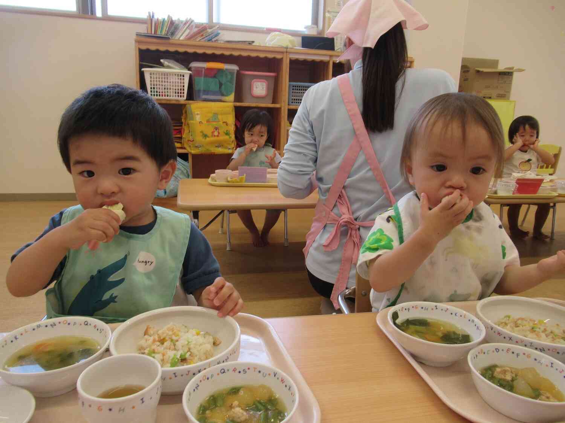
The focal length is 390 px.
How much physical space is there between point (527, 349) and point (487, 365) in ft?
0.22

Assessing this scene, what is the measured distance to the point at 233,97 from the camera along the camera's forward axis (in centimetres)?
429

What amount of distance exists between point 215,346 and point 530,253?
3.63 meters

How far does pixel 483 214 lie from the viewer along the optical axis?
3.49 feet

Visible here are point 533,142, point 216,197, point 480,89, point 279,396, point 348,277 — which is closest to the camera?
point 279,396

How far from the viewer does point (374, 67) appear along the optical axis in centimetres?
151

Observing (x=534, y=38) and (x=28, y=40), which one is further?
(x=534, y=38)

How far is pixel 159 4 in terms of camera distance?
4.69 m

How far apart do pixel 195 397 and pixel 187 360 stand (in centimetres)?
10

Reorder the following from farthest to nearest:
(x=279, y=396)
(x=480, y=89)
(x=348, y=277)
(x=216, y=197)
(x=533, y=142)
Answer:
(x=480, y=89)
(x=533, y=142)
(x=216, y=197)
(x=348, y=277)
(x=279, y=396)

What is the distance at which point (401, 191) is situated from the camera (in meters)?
1.59

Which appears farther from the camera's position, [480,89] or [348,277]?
[480,89]

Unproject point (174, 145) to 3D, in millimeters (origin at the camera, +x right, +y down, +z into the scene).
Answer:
(-283, -172, 1028)

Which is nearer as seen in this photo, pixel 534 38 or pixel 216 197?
pixel 216 197

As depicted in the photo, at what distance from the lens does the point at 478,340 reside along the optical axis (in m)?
0.67

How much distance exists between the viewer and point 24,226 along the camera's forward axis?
3.67 m

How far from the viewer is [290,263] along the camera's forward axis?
3166 millimetres

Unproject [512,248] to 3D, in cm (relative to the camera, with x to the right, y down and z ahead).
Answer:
(64, 10, 109)

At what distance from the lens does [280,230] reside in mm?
4027

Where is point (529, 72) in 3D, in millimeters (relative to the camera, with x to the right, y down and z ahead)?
(3825, -2162, 6098)

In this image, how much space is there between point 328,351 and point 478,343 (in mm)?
261

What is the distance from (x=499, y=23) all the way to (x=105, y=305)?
6.79 m

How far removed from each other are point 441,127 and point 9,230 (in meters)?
3.90
